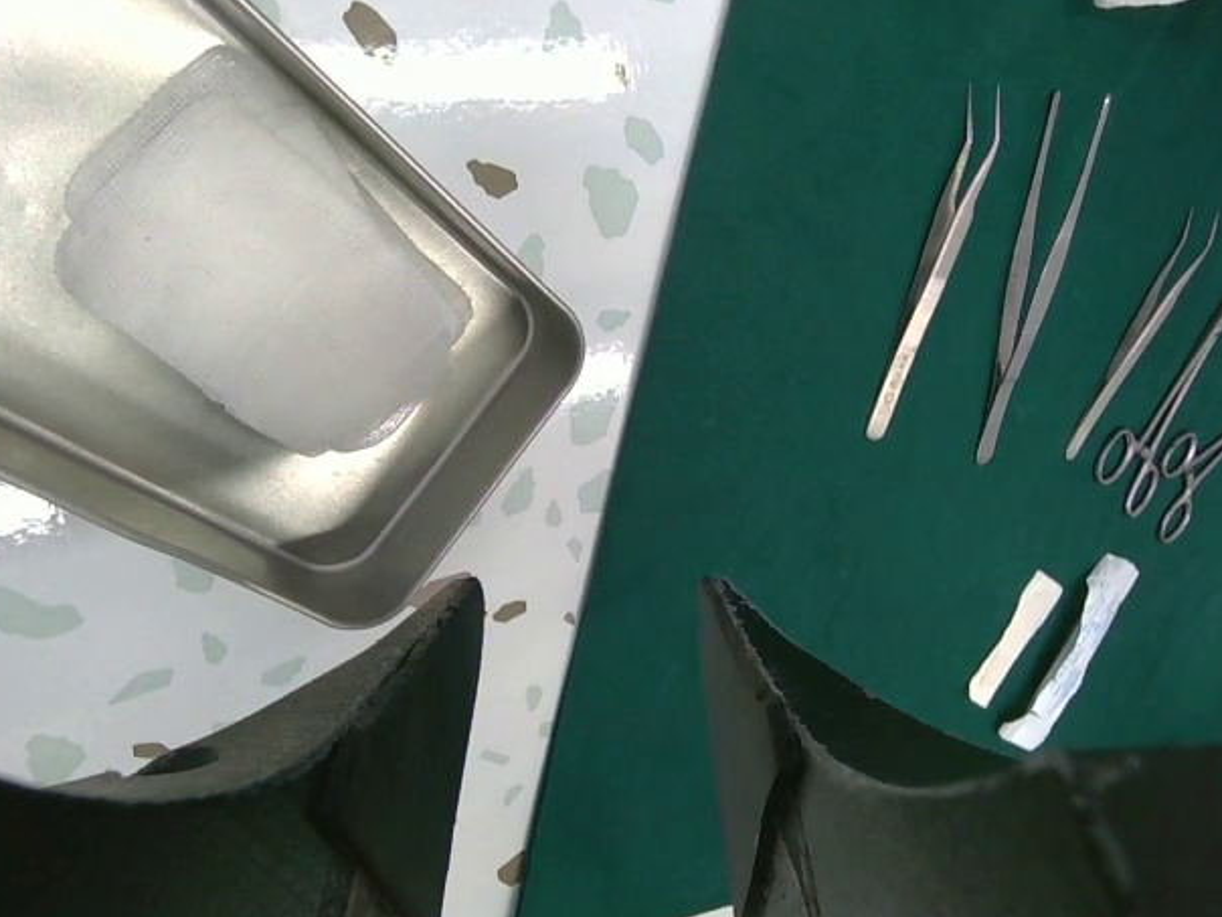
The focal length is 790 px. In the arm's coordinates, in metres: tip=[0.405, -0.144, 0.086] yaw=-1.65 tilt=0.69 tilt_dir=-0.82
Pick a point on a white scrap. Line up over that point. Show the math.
White scrap: at (1111, 581)
Where the gripper would land: (482, 481)
Gap right in the image: about 0.343 m
Gap up in the image: about -0.127 m
Image right, in the arm's axes = (cos(yaw), sin(yaw)) = (cos(-1.65), sin(-1.65)) = (-0.079, -0.997)
Image up, in the arm's axes = (-sin(yaw), cos(yaw)) = (0.997, -0.079)
Move = gap right * image right + gap up * image up = 0.343 * (-0.079, -0.997) + (-0.127) * (0.997, -0.079) = (-0.154, -0.332) m
Goal = tip + move = (0.405, -0.144) + (-0.154, -0.332) = (0.251, -0.476) m
Distance to move = sqrt((-0.154)^2 + (-0.332)^2) = 0.366 m
Lined up to begin with (within 0.02 m)? 0.366 >= 0.02, so no
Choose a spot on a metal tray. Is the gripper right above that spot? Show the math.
Metal tray: at (85, 420)
Where the gripper would land: (482, 481)
Gap right in the image: about -0.080 m
Gap up in the image: about 0.025 m
Image right, in the arm's axes = (cos(yaw), sin(yaw)) = (cos(-1.65), sin(-1.65)) = (-0.079, -0.997)
Image up, in the arm's axes = (-sin(yaw), cos(yaw)) = (0.997, -0.079)
Move = gap right * image right + gap up * image up = -0.080 * (-0.079, -0.997) + 0.025 * (0.997, -0.079) = (0.031, 0.078) m
Goal = tip + move = (0.405, -0.144) + (0.031, 0.078) = (0.436, -0.066) m
Distance to move = sqrt(0.031^2 + 0.078^2) = 0.084 m
Lined up (within 0.02 m)? 0.084 >= 0.02, so no
